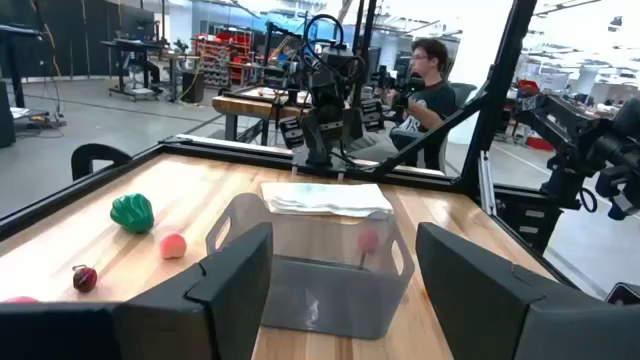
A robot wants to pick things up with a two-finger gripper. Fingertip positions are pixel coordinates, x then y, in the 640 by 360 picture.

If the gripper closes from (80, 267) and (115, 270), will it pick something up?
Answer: No

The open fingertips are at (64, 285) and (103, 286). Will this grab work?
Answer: Yes

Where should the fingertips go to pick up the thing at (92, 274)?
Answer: [[59, 291], [109, 279]]

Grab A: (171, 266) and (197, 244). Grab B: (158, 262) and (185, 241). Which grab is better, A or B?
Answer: B

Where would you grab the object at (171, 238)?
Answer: [[143, 252], [201, 247]]

